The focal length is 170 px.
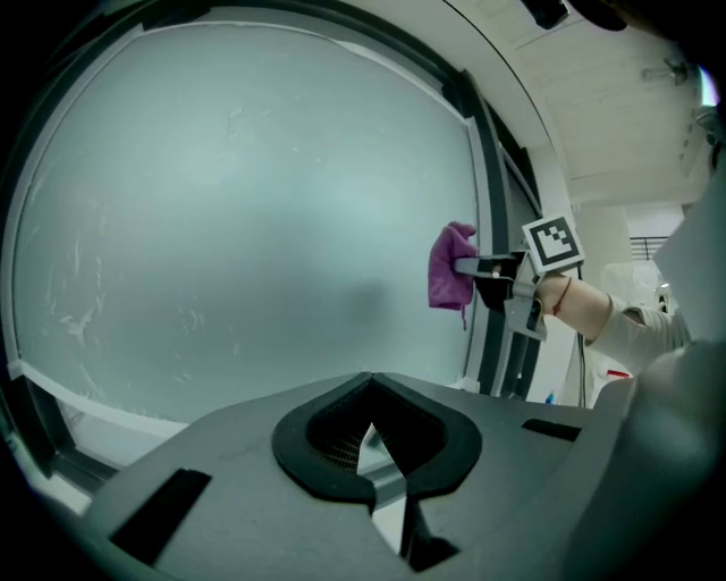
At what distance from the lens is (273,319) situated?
27.6 centimetres

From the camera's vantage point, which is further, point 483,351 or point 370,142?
point 483,351

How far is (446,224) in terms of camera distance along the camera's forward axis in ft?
1.568

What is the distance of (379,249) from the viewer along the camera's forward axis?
1.213 ft

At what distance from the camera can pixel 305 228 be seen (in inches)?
11.63

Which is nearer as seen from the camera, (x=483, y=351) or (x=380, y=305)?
(x=380, y=305)

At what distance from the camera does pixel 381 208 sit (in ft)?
1.210

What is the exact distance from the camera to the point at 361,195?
13.54 inches

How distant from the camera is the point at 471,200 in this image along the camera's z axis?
0.554 m

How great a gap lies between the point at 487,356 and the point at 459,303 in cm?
41.7

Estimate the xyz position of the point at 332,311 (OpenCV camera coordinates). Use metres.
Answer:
(-0.064, 0.043, 0.326)

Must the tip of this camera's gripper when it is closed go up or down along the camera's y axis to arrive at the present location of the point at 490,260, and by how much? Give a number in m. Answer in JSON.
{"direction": "up", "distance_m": 0.095}

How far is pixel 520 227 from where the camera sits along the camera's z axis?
0.897 metres

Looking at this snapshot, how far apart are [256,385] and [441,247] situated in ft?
1.341

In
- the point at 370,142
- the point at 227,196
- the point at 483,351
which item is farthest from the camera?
the point at 483,351

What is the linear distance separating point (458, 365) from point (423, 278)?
1.210ft

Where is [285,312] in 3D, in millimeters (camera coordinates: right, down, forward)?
(-143, 41, 285)

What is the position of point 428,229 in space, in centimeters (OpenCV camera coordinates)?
(17.0, -16.4, 44.0)

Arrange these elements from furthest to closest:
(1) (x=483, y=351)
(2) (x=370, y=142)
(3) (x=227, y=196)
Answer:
(1) (x=483, y=351)
(2) (x=370, y=142)
(3) (x=227, y=196)

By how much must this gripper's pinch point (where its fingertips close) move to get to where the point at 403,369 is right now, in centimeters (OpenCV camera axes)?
(8.8, 15.4, 30.7)

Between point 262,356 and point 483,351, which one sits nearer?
point 262,356

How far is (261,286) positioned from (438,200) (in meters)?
0.513

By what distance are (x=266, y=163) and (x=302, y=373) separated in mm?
406

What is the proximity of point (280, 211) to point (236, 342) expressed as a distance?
0.241 metres

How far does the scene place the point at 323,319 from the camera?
12.53 inches

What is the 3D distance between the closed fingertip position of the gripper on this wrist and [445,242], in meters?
0.235

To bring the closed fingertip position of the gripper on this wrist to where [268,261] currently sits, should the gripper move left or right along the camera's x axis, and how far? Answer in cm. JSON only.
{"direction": "left", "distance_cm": 17.6}
